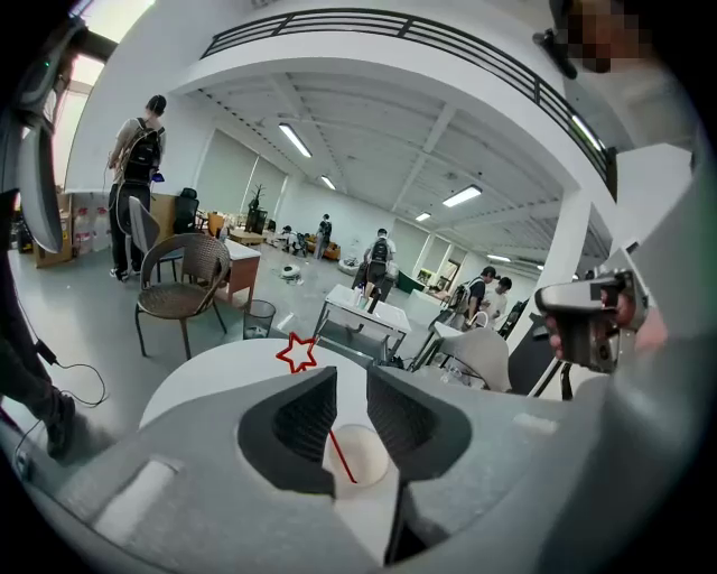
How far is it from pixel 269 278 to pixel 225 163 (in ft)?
10.094

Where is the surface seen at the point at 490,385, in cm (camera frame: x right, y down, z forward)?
(79.4, 59.3, 74.6)

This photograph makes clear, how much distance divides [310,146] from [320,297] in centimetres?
344.1

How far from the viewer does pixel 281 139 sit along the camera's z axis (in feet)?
10.502

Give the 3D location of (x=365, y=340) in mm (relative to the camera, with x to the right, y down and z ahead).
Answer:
(103, 535, 1563)

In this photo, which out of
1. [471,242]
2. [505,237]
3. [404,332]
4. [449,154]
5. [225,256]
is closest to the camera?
[225,256]

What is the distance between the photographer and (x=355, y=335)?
5.159 ft

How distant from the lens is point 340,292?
4.738 feet

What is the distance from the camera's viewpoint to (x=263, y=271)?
10.117 ft

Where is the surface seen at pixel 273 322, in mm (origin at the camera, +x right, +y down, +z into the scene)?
(-986, 461, 1909)

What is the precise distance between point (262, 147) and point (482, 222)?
5.834m

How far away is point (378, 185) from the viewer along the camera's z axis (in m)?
4.311

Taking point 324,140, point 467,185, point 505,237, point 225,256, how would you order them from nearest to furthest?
point 225,256 → point 467,185 → point 324,140 → point 505,237

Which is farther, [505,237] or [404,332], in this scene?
[505,237]

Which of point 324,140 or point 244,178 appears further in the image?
point 244,178

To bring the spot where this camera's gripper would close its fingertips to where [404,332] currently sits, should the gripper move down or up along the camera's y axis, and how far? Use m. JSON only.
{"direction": "down", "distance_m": 0.320}

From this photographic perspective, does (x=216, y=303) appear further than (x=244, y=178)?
No

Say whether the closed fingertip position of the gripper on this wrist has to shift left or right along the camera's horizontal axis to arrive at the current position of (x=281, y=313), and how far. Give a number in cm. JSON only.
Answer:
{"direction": "left", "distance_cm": 99.3}

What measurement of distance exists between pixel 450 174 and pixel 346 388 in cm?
267.5

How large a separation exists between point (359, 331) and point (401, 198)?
428.2 cm

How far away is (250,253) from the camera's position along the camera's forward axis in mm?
1520

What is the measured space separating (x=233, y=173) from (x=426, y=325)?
20.055ft

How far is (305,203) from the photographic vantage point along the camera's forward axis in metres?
5.062

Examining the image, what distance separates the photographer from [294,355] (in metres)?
0.402

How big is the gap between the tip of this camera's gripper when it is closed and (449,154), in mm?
2929

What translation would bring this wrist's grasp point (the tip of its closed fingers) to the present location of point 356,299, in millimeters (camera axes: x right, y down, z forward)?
(5, 65, 1169)

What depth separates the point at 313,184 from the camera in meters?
4.894
